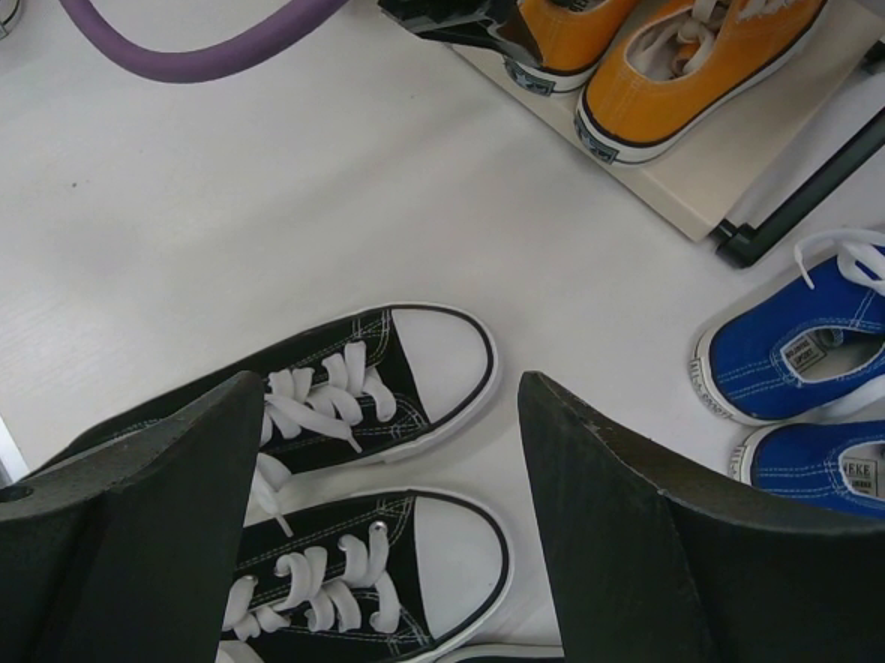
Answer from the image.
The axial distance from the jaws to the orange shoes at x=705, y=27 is 0.29 m.
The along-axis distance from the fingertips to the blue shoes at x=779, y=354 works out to 0.10 m.
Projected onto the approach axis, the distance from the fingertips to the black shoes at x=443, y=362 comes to 0.11 m.
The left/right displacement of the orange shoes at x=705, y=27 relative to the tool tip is 0.19 m right.
